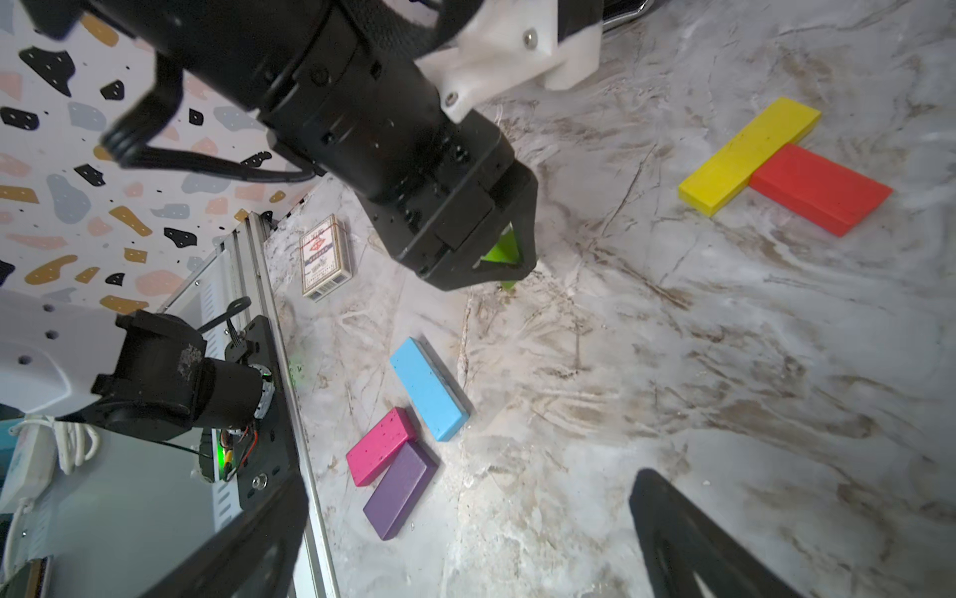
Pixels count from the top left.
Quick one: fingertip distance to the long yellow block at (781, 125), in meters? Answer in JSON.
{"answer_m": 0.300}

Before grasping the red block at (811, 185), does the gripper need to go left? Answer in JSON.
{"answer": false}

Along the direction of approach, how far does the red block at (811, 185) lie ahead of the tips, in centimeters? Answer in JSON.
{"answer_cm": 15.6}

